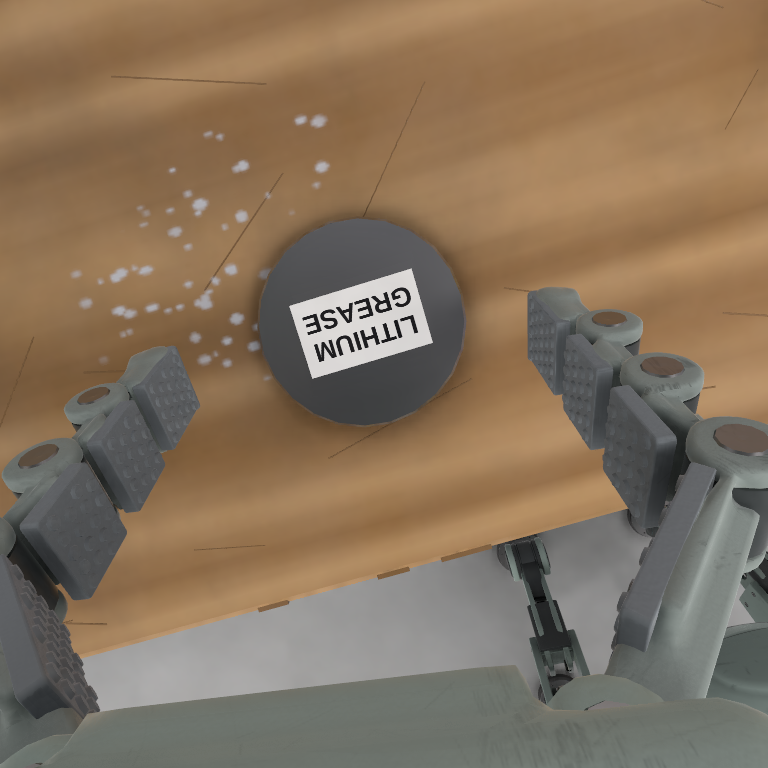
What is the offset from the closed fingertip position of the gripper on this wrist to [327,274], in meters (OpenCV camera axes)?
(-0.013, -0.035, 0.045)

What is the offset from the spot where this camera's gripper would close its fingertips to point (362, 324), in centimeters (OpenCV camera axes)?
(0.0, -1.6, 4.7)

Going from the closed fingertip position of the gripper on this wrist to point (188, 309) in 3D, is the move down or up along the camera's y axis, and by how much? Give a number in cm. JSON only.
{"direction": "up", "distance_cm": 2.4}

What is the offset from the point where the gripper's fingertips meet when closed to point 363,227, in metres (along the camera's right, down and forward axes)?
(0.001, -0.053, 0.043)

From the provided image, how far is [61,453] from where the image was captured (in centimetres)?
10.7

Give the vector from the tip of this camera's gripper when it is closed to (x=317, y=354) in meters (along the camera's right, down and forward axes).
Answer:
(-0.018, -0.004, 0.049)

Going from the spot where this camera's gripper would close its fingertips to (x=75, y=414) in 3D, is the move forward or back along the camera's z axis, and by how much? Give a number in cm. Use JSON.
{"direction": "back", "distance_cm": 2.7}

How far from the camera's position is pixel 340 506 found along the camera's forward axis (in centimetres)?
21.7

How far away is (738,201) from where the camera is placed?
0.653 feet

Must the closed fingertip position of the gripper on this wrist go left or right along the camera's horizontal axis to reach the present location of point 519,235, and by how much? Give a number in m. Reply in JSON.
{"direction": "right", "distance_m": 0.064}

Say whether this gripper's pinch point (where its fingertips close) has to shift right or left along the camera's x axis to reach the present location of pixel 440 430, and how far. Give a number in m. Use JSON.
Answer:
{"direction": "right", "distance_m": 0.033}

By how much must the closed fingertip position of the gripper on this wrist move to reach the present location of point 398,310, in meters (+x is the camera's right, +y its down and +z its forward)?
(0.014, -0.021, 0.046)

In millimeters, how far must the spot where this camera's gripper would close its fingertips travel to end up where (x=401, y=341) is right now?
51

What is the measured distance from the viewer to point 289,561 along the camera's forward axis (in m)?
0.22

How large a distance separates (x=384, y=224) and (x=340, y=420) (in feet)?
0.26

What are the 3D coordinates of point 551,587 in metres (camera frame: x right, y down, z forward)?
(0.356, 0.433, 1.061)

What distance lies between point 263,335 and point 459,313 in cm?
7.8

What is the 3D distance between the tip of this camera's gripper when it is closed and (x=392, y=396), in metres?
0.05

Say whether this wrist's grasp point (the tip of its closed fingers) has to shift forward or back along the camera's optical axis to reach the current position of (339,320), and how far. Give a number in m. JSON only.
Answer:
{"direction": "forward", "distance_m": 0.047}

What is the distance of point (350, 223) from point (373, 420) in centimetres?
7.8
